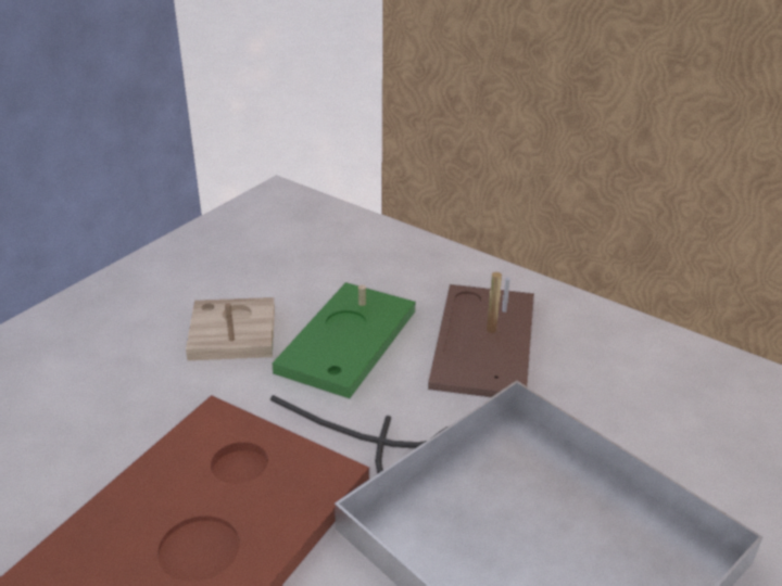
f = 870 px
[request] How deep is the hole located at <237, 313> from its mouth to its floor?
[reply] About 0.6 centimetres
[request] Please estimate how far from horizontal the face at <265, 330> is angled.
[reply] About 1 deg
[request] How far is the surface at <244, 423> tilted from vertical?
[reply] About 90 deg
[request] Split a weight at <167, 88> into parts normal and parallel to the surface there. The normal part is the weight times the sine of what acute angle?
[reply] About 0 deg
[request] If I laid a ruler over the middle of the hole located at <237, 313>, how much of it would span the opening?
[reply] About 2.8 centimetres
